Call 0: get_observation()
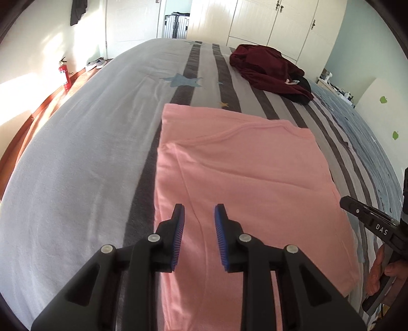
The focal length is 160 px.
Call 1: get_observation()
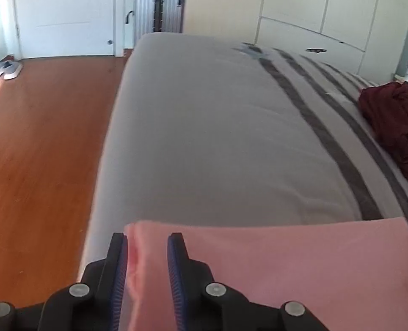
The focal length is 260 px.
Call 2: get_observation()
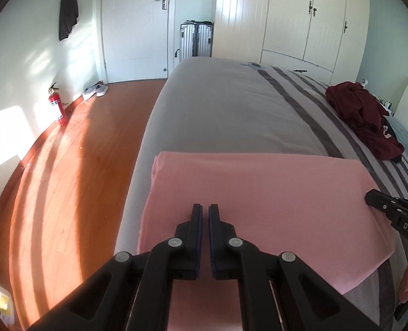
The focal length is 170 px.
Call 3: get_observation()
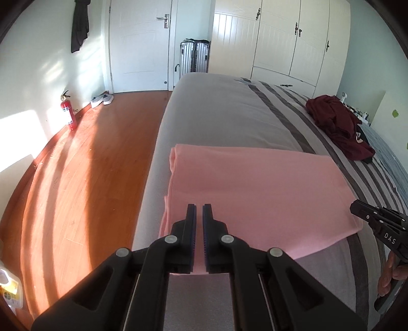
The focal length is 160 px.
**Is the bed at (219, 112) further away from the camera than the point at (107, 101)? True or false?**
False.

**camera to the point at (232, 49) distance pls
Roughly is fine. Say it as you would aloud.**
One hundred four centimetres.

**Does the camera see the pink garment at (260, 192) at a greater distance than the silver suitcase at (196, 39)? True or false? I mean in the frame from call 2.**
False.

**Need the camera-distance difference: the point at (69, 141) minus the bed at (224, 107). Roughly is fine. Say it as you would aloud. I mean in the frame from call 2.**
Sixty-one centimetres.

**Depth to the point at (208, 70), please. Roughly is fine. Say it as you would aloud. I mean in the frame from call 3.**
One hundred eighteen centimetres.

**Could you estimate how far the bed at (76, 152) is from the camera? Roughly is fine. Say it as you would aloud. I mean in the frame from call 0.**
Eighteen centimetres.

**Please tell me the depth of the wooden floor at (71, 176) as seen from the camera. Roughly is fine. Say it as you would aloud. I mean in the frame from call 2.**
Seventy-two centimetres.

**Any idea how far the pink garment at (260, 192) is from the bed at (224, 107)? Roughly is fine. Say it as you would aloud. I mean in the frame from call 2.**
Twenty centimetres.

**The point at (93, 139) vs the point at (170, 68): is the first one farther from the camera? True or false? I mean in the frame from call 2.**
False.

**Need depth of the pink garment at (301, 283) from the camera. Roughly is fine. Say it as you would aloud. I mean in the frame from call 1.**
Sixteen centimetres.

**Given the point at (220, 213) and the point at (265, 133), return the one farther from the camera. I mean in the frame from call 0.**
The point at (265, 133).

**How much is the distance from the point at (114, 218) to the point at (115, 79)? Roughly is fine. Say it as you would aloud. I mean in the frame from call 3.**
One hundred eighty-six centimetres.

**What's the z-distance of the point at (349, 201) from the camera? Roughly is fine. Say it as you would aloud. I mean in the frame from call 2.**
Fifteen centimetres.

